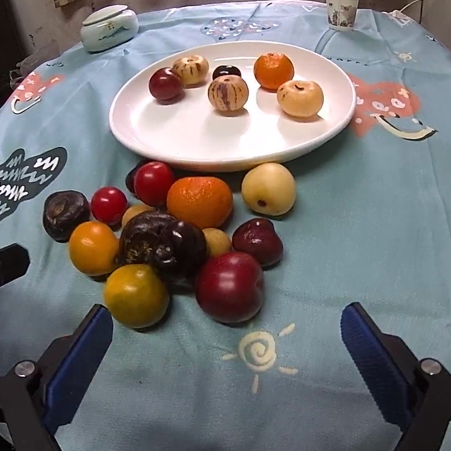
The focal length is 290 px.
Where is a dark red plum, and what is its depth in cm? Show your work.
Pixel: (230, 287)
Opposite edges: (229, 252), (229, 325)
Size in pixels = 325 − 252 = 73 px
Physical size ≈ 4.0 cm
Depth = focal length × physical size ÷ size in pixels = 290 × 4.0 ÷ 73 = 15.9 cm
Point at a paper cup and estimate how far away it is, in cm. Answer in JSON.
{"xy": [342, 10], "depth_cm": 41.8}
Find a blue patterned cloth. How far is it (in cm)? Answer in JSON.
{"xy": [446, 201], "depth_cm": 19.9}
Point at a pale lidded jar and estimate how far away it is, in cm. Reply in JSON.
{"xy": [109, 28], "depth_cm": 47.5}
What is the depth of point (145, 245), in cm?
17.7
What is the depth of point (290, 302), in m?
0.173
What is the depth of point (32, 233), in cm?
22.8
